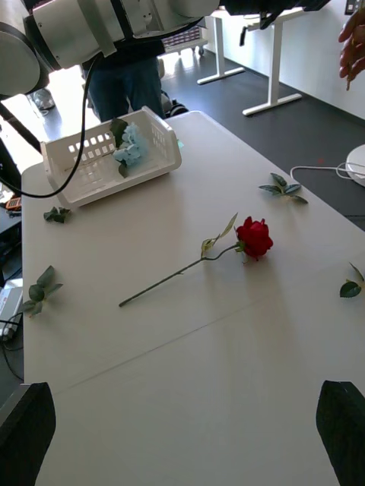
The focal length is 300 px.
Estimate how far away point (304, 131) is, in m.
2.40
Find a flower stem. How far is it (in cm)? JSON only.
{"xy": [203, 259], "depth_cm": 64.6}
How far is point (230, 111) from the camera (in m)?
2.88
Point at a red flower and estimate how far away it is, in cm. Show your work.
Position in the image: (252, 238)
Endpoints: (243, 225), (267, 249)
Size in the image = sqrt((267 - 243)^2 + (249 - 225)^2) = 34 px
Physical size ≈ 6.8 cm
Depth = focal length * physical size / size in the image = 300 * 6.8 / 34 = 60.0 cm
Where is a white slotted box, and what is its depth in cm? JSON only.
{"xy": [98, 172], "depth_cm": 96.4}
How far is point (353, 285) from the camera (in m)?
0.53
